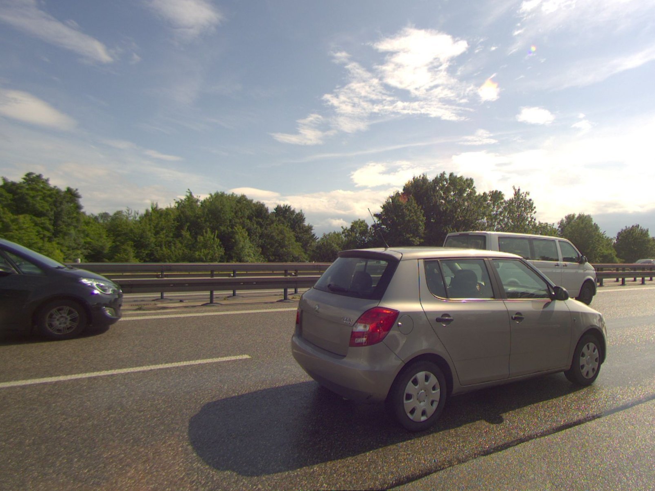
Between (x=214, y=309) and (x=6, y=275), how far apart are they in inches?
148

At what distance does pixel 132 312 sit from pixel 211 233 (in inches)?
1682

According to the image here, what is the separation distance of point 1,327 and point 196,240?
149ft

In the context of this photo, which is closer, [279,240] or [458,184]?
[458,184]

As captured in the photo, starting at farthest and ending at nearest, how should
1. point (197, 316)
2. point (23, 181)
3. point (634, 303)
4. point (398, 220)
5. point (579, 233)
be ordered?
point (579, 233) → point (23, 181) → point (398, 220) → point (634, 303) → point (197, 316)

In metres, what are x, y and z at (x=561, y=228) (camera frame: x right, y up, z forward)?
(38.48, 2.64, 63.91)

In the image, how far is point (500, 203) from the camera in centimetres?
5532

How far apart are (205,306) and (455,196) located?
45.6m

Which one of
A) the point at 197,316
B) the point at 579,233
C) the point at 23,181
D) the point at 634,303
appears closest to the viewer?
the point at 197,316

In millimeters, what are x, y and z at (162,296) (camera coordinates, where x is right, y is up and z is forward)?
(-4540, -1369, 11472)

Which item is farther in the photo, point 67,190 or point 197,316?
point 67,190

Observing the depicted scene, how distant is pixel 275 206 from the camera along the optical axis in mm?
77294

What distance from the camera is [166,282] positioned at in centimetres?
982

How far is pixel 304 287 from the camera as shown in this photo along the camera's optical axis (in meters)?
3.36

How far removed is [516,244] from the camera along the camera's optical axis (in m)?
10.0

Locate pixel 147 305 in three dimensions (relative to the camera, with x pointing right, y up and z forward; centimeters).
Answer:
(-418, -136, 973)

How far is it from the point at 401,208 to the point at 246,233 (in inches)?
852

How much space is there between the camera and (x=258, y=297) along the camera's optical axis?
460 inches

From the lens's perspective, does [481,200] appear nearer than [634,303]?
No

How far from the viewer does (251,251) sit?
5422 centimetres

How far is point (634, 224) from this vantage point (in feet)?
235

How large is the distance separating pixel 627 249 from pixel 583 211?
10441mm

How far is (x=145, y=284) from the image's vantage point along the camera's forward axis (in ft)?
31.4
